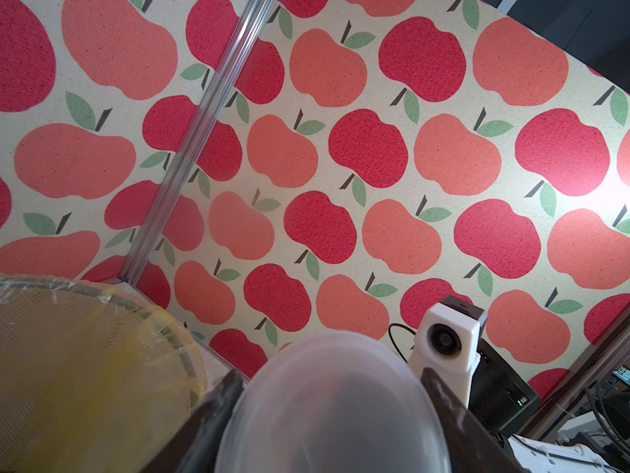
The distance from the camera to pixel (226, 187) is 68.3 centimetres.
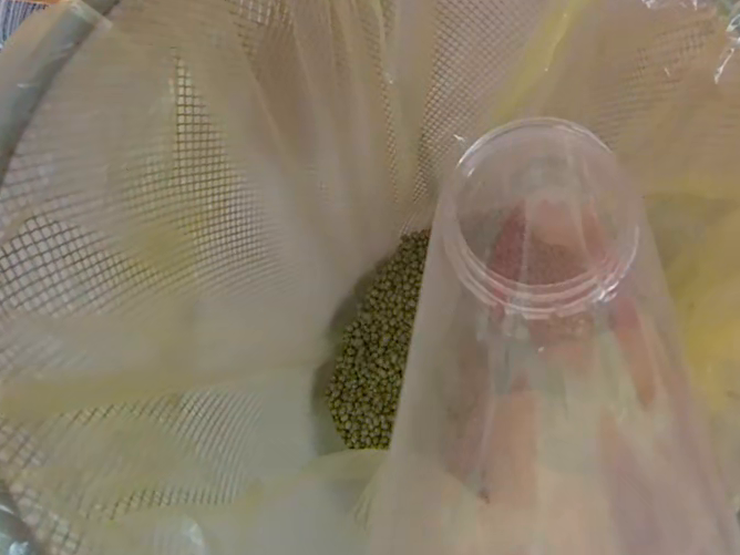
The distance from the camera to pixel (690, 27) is 22.4 centimetres.
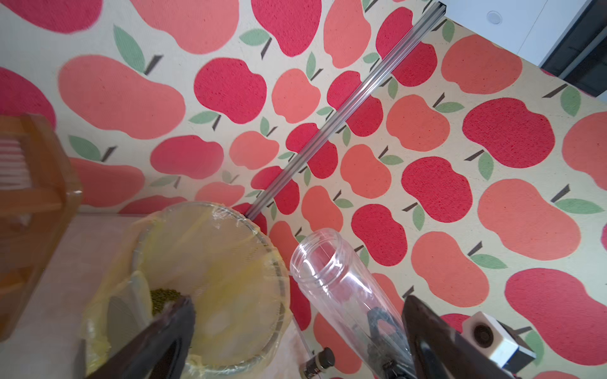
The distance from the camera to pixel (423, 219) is 60.9 centimetres.
